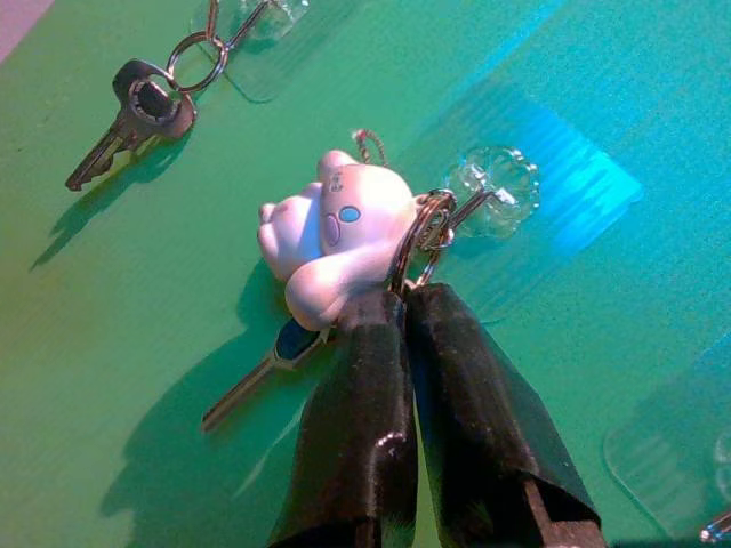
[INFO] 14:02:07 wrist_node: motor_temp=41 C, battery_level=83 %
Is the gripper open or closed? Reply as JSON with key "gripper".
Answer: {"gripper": "closed"}
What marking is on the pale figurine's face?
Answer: A blue oval spot
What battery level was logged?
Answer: 83 %
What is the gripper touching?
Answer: It is gripping the ring of a keychain with a pale figurine on it.
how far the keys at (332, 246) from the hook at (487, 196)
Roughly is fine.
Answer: around 4 centimetres
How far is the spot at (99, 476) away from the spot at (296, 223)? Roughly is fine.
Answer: around 11 centimetres
